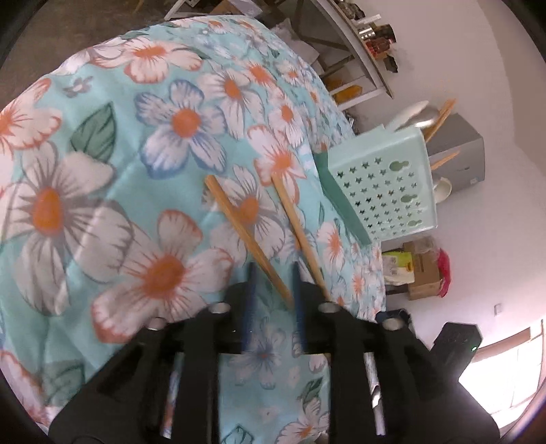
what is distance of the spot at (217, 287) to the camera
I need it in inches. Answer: 4 inches
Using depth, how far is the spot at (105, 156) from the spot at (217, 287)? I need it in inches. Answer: 3 inches
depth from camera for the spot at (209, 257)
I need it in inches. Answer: 4 inches
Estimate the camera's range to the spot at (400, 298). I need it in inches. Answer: 62 inches
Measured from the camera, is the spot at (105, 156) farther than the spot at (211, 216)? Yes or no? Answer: No
